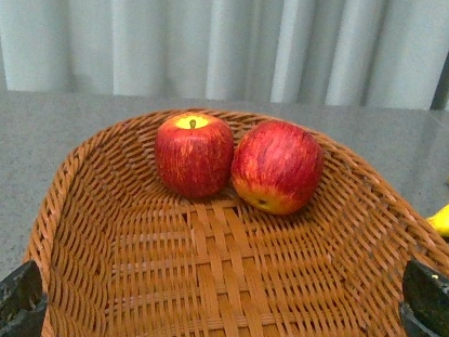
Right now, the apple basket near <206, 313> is 182 mm from the gripper tips.
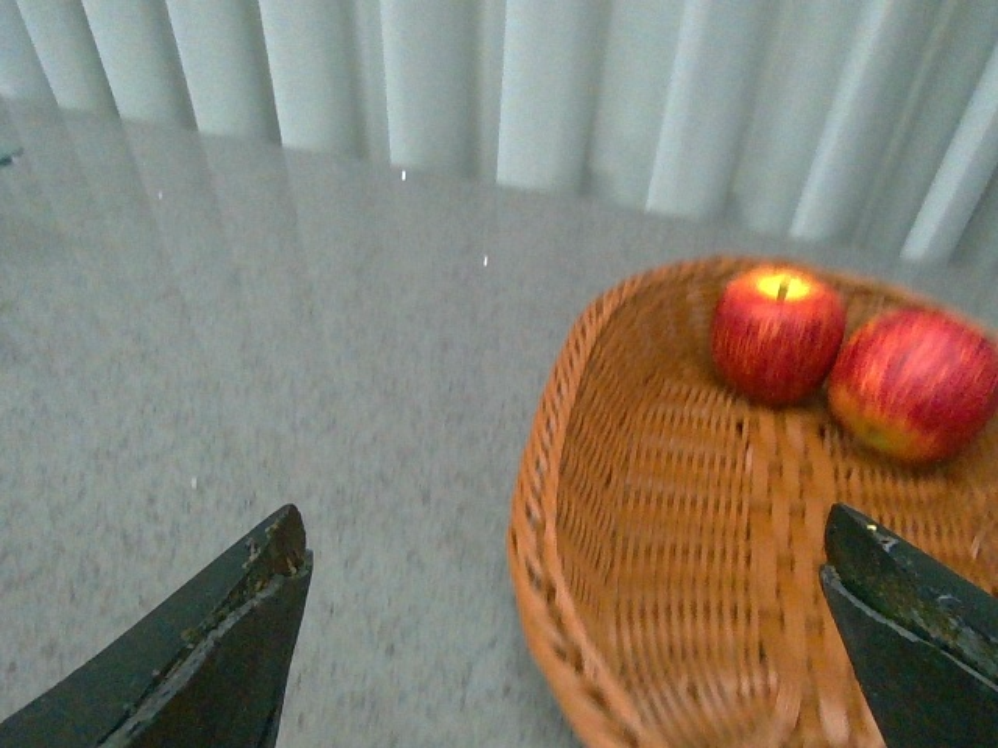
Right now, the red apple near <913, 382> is 252 mm from the gripper tips.
